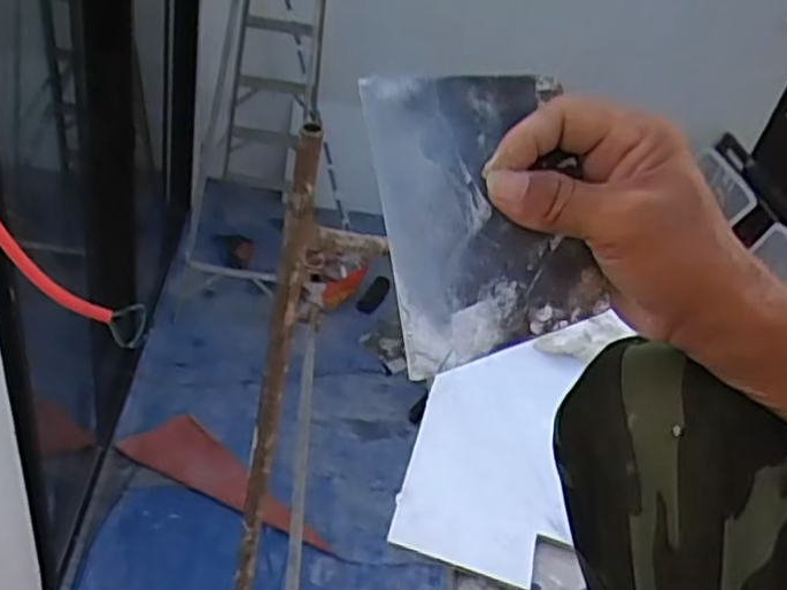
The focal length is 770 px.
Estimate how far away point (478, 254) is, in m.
0.353
